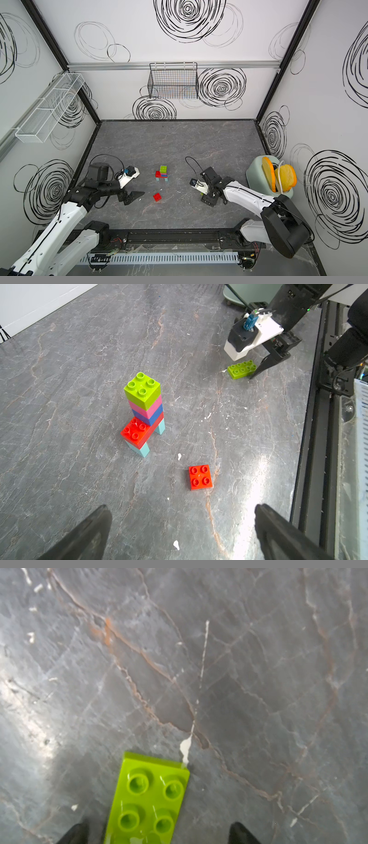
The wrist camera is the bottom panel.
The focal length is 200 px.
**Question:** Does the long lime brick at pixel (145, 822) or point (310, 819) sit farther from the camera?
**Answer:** Point (310, 819).

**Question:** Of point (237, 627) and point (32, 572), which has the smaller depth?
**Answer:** Point (32, 572).

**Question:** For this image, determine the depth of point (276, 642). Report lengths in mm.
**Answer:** 107 millimetres.

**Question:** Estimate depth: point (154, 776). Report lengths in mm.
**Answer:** 87 millimetres.

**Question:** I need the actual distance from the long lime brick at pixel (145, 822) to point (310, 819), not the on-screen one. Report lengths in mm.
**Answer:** 107 millimetres.

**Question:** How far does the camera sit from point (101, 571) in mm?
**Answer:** 79 millimetres.

